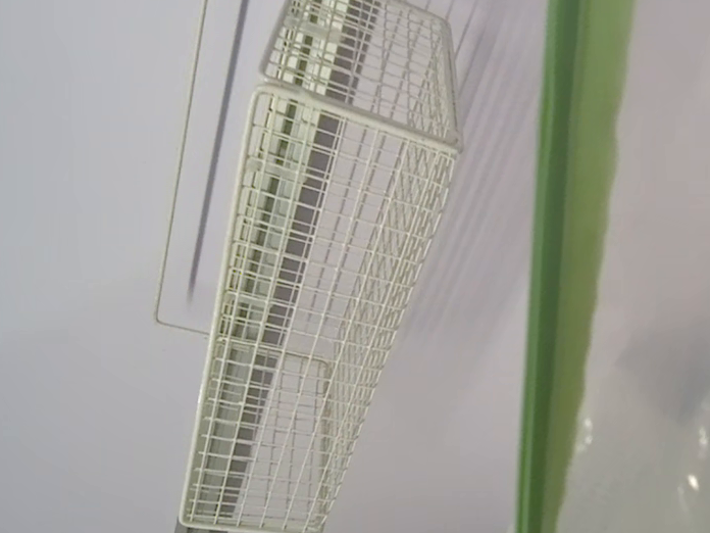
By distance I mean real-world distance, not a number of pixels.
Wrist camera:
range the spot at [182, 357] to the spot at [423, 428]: 21 cm
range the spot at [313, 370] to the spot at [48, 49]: 25 cm
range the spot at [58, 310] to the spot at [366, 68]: 29 cm
